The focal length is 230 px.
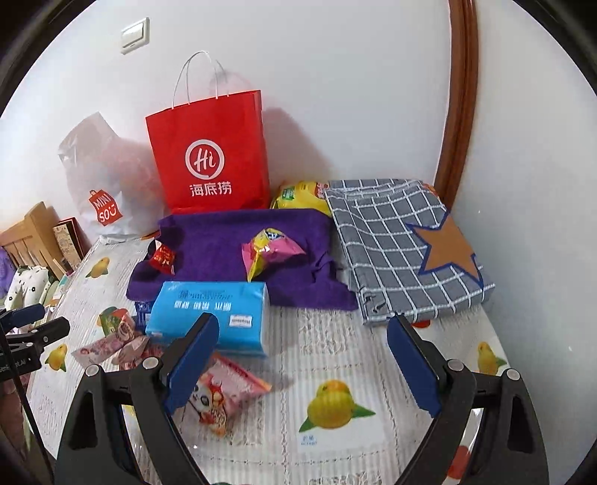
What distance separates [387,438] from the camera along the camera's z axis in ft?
0.599

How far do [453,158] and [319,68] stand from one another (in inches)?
15.87

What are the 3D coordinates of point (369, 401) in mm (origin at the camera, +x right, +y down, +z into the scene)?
(77, 174, 222)

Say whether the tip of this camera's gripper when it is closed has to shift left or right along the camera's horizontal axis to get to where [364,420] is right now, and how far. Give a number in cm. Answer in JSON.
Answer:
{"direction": "right", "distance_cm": 6.8}

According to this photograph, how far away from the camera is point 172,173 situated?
39.9 cm

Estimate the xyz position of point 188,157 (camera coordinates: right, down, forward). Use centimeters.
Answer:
(-22.3, -18.8, 38.2)

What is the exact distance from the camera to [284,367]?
0.260m

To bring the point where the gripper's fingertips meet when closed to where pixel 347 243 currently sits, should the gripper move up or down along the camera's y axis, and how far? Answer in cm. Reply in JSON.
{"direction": "up", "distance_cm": 5.2}

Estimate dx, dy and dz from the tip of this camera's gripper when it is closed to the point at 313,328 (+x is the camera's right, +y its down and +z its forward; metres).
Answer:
(0.013, 0.065, 0.174)

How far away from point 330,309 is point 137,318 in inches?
11.50

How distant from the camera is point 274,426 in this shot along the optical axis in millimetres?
200

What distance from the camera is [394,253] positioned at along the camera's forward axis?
37.6 cm

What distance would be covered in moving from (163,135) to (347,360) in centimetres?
49.4

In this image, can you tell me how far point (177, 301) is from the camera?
25.9 cm

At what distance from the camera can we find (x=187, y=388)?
0.225ft

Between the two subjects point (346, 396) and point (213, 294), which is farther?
point (213, 294)

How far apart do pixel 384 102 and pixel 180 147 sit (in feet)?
1.499

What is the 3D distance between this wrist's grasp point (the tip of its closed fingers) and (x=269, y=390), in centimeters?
14.2

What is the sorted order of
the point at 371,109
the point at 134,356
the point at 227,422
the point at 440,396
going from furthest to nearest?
the point at 371,109
the point at 134,356
the point at 227,422
the point at 440,396

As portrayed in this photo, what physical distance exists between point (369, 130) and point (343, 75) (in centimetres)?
15.0

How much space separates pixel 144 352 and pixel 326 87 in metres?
0.593

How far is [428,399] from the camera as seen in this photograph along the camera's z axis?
60 mm

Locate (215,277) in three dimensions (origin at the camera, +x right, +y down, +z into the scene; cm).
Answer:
(-14.8, 3.9, 36.6)

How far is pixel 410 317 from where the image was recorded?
11.11 inches

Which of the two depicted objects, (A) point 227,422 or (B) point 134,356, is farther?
(B) point 134,356

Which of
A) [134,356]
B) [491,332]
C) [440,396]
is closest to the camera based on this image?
[440,396]

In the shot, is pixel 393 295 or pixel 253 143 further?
pixel 253 143
